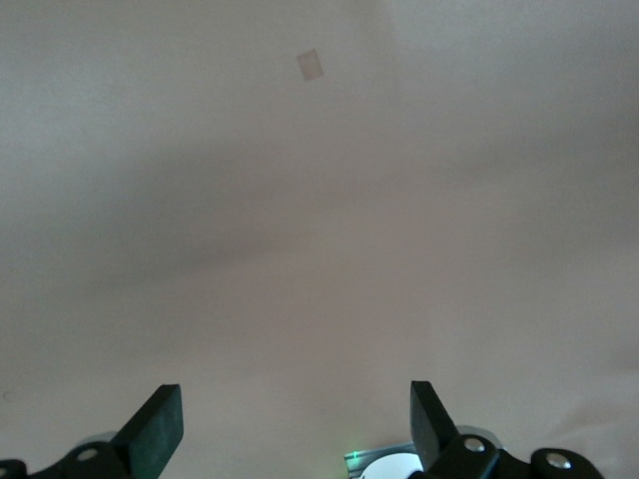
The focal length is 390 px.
1. What depth does the camera see the point at (599, 399) at?
a. 0.321 meters b. 1.374 meters c. 0.664 meters
c
2. Can you measure the point at (599, 399) to the point at (217, 399)?
a. 0.653 meters b. 0.306 meters
a
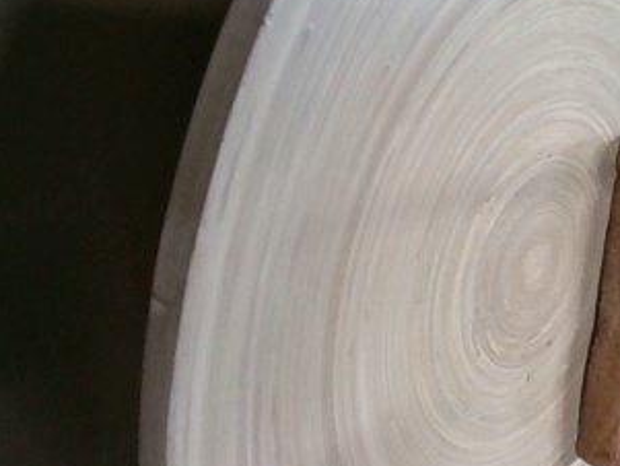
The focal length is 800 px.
3. What depth does the camera see the point at (448, 56) at?
a. 0.179 meters b. 0.027 meters c. 0.050 meters d. 0.095 meters
a
4. Can you measure the point at (223, 135) to the point at (581, 194)?
a. 0.104 meters b. 0.264 meters c. 0.422 meters d. 0.165 meters
d
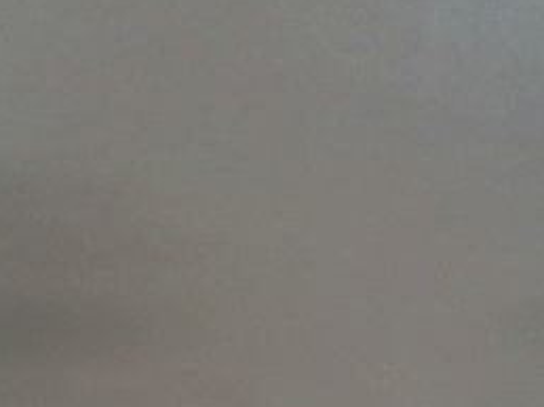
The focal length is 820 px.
5. What depth does the camera see the point at (57, 30) at?
a. 0.524 meters b. 0.826 meters c. 0.333 meters
a
6. Can you measure the point at (370, 374) to the point at (294, 30)?
a. 0.242 meters b. 0.352 meters
a
